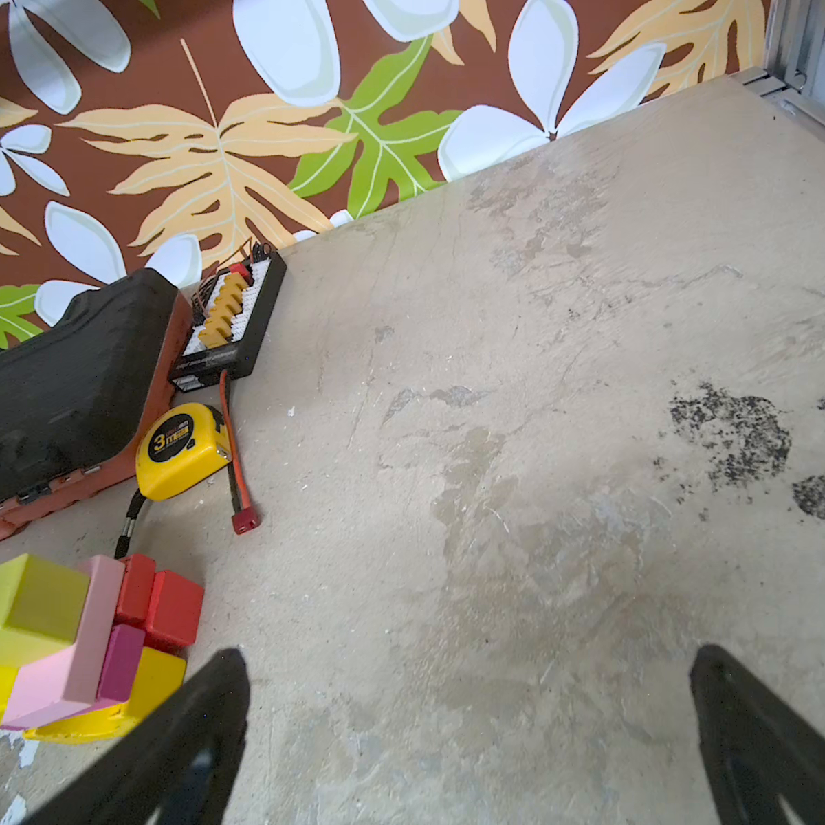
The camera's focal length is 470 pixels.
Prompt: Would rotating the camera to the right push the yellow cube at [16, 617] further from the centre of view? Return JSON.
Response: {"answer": "yes"}

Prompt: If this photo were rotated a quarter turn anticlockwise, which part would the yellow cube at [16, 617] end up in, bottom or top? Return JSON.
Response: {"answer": "bottom"}

